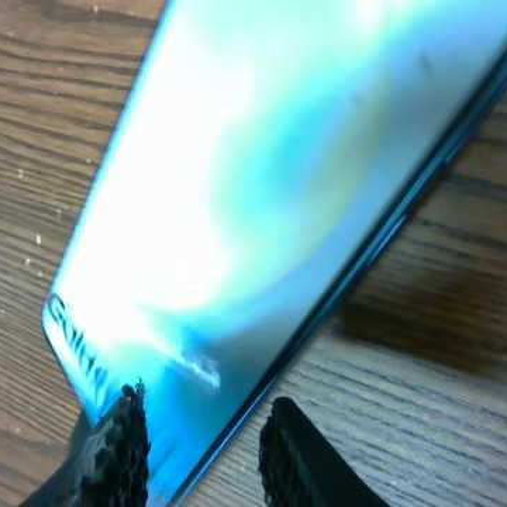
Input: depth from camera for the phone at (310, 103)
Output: The depth is 96 millimeters.
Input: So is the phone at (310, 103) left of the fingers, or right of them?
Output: Right, judging by the image.
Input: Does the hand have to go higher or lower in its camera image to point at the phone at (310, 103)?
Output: The answer is up.
